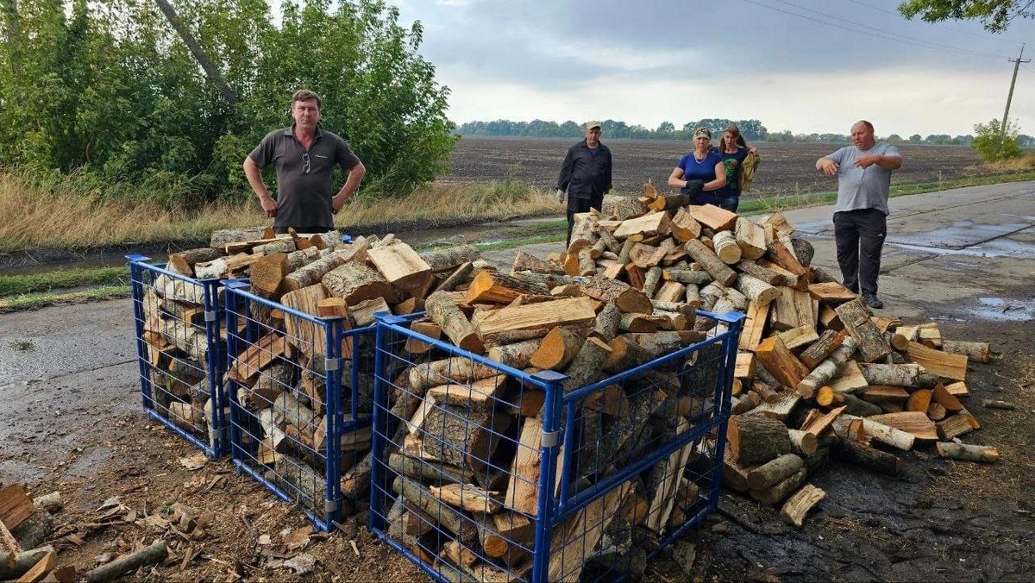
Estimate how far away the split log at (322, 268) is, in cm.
334.6
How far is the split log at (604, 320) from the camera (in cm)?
288.7
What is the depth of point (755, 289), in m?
4.867
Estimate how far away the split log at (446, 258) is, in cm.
343.5
